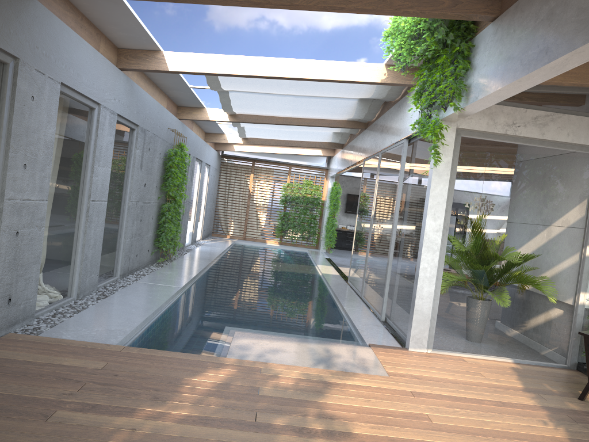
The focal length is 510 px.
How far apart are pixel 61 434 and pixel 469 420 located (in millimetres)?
2974

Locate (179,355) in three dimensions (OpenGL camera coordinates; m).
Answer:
(-1.07, -1.25, -4.73)

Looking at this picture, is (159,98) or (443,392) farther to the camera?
(159,98)

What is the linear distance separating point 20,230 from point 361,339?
4.09 metres

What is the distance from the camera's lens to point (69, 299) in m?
6.25

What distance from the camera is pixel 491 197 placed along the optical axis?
6010 mm

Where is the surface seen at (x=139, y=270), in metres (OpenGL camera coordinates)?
(-2.82, -0.89, -9.28)

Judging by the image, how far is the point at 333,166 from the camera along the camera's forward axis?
17.4m

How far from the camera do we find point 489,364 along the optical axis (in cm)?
581

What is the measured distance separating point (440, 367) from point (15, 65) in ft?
16.5

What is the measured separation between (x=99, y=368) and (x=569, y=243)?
5.30 m

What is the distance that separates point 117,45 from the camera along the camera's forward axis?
6894mm

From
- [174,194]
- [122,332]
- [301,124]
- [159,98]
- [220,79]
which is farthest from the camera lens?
[301,124]

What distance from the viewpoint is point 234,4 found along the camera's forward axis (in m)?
4.57

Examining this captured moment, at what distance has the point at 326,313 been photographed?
7924 millimetres

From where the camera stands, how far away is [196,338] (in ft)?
18.6

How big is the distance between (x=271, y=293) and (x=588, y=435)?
5.74 m

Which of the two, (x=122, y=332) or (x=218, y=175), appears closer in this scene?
(x=122, y=332)

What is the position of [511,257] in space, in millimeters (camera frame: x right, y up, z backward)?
(2572, -433, -6043)

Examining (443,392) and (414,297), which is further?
(414,297)

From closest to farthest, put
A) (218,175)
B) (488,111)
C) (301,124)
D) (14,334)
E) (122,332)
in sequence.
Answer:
1. (14,334)
2. (122,332)
3. (488,111)
4. (301,124)
5. (218,175)

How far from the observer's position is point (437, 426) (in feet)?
12.6

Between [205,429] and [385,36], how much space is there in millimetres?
5016
